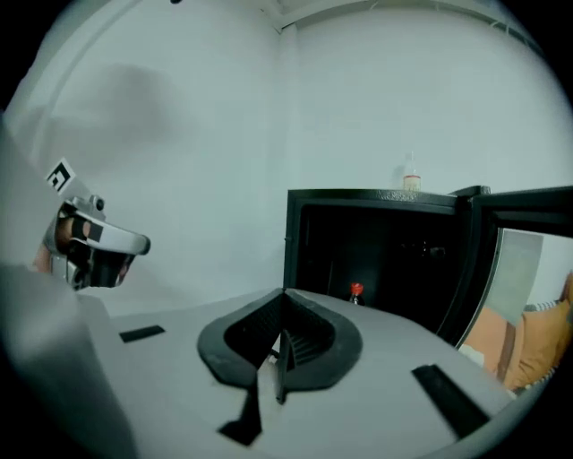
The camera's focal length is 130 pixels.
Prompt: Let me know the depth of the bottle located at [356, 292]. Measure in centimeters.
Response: 29.4

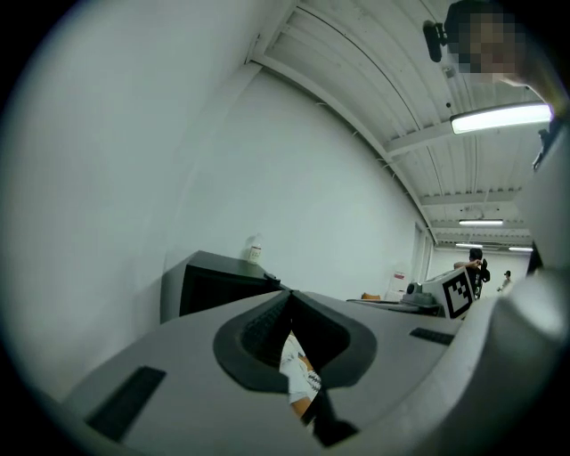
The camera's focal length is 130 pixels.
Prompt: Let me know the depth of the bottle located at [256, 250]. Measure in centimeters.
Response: 82.9

